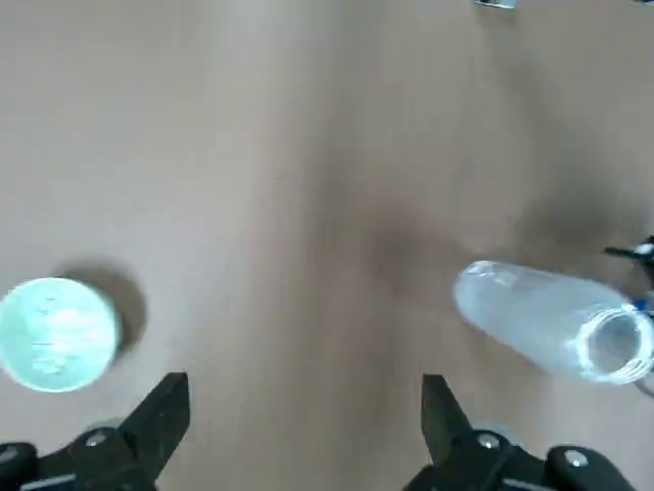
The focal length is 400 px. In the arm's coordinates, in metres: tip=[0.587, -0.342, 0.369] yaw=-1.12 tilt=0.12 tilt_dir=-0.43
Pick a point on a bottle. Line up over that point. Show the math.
Bottle: pixel (570, 324)
Spot straight below the gripper: (301, 275)
Error right in the picture ≈ 0.203 m
Error up in the picture ≈ -0.014 m
Picture right, in the arm's axes = (cos(yaw), sin(yaw)) = (cos(-1.12), sin(-1.12)) = (0.436, -0.900)
Picture up, in the arm's axes = (-sin(yaw), cos(yaw)) = (0.900, 0.436)
Move = error right × picture right + error up × picture up = 0.203 × (0.436, -0.900) + (-0.014) × (0.900, 0.436) = (0.076, -0.189) m
Target = tip + move = (0.587, -0.342) + (0.076, -0.189) = (0.663, -0.531) m
Length of the move = √(0.076² + (-0.189)²) = 0.204 m
Lined up already (within 0.02 m)? 0.204 ≥ 0.02, so no
